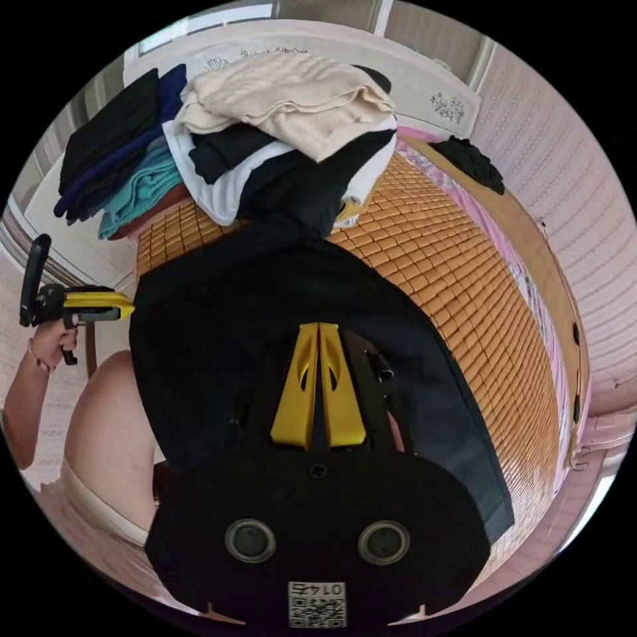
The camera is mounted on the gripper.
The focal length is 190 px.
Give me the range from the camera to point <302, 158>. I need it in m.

0.166

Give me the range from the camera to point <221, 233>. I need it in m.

0.265

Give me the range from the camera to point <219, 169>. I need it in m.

0.155

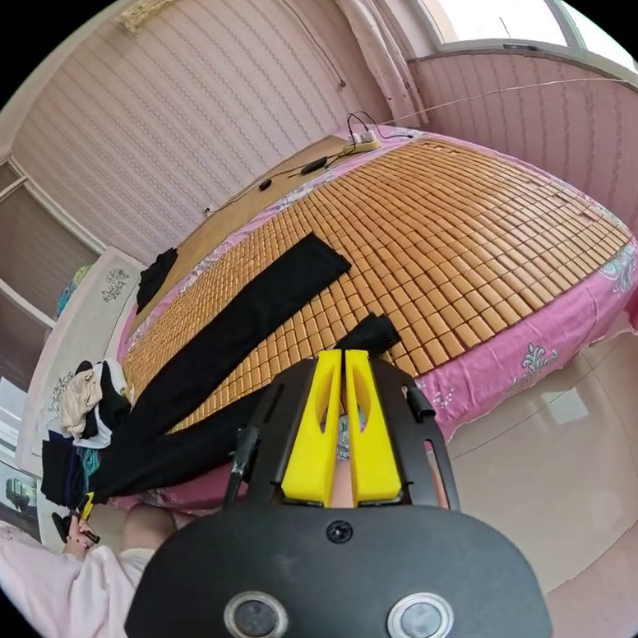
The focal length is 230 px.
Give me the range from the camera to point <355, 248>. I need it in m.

0.482

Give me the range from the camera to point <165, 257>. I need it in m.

1.565

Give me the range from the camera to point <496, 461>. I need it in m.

0.457

